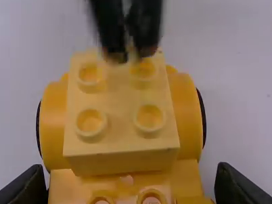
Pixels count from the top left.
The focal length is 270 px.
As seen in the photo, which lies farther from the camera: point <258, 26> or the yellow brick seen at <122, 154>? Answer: Looks like point <258, 26>.
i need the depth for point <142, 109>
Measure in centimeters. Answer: Depth: 7.7 centimeters.
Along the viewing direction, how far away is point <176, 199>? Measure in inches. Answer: About 3.3 inches.
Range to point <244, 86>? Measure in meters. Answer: The depth is 0.131 meters.
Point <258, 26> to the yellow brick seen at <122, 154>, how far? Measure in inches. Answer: Close to 4.7 inches.
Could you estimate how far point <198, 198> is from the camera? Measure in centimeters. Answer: It's 8.5 centimeters away.
